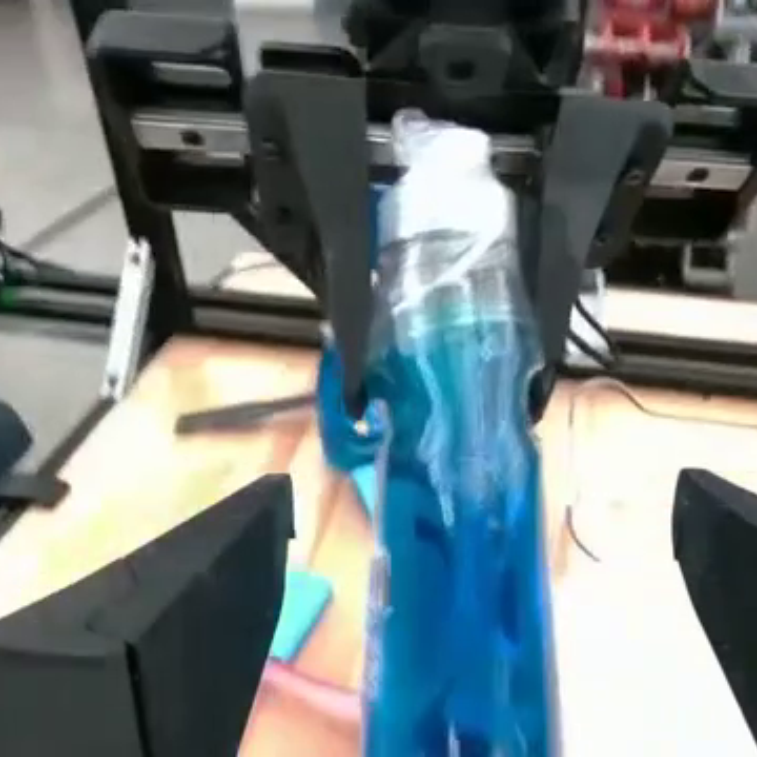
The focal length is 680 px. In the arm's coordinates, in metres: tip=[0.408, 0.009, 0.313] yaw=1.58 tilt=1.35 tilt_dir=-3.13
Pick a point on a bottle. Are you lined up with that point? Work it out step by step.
Bottle: pixel (461, 690)
Going straight down, the gripper lands at: (475, 512)
Offset right in the picture ≈ -0.002 m
Offset up in the picture ≈ -0.018 m
Picture right, in the arm's axes = (cos(yaw), sin(yaw)) = (cos(1.58), sin(1.58)) = (-0.009, 1.000)
Picture up, in the arm's axes = (-sin(yaw), cos(yaw)) = (-1.000, -0.009)
Move = offset right · picture right + offset up · picture up = -0.002 · (-0.009, 1.000) + (-0.018) · (-1.000, -0.009) = (0.018, -0.002) m
New position = tip + move = (0.408, 0.009) + (0.018, -0.002) = (0.426, 0.007) m
Distance to move = √(0.018² + (-0.002)²) = 0.018 m
Lined up (within 0.02 m)? 0.018 < 0.02, so yes
